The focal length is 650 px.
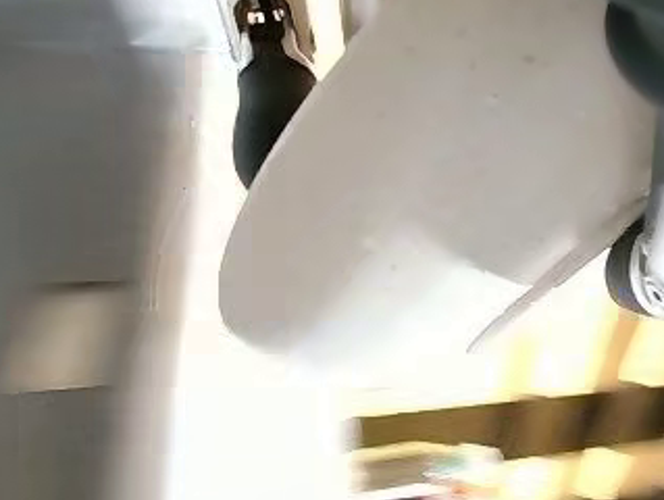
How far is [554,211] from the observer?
0.09m

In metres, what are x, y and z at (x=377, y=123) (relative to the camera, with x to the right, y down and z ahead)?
(0.006, -0.017, 0.087)

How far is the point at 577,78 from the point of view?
7.3 centimetres

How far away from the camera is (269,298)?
0.373 feet

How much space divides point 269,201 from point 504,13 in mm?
47

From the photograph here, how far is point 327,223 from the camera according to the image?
99 millimetres

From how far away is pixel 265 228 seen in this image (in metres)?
0.11

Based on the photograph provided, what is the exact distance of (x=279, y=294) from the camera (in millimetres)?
112

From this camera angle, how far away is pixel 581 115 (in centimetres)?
7.6

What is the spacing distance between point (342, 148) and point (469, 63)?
0.02 meters

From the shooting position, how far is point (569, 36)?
0.232 feet

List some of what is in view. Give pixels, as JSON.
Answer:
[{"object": "plate", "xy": [442, 134]}]

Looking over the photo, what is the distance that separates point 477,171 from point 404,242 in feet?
0.05

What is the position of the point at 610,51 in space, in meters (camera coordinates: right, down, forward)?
(0.030, -0.022, 0.066)
